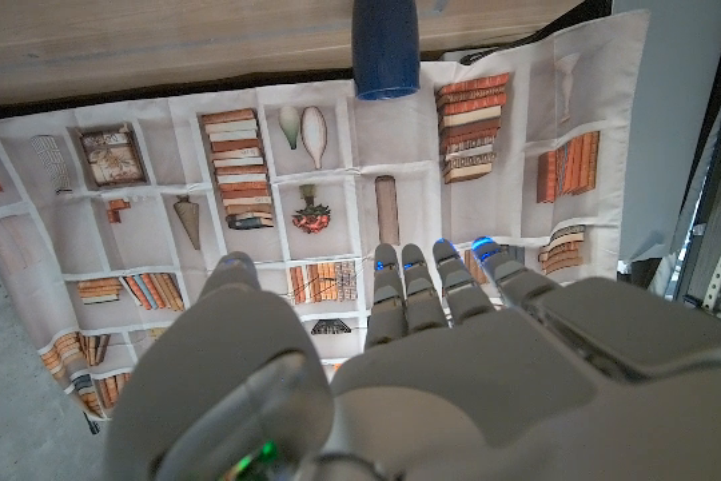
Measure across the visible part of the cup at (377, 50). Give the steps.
Physical span ≈ 7.8 cm
Opposite edges: (353, 50), (419, 50)
Span in pixels = 419 - 353 = 66 px
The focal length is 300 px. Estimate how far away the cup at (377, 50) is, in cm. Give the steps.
Depth = focal length * physical span / span in pixels = 300 * 7.8 / 66 = 35.5 cm
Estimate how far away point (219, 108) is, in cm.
67.5
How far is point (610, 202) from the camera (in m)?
0.69
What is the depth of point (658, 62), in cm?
124.6
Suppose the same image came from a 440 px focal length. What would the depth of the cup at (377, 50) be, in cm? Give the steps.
Depth = focal length * physical span / span in pixels = 440 * 7.8 / 66 = 52.0 cm
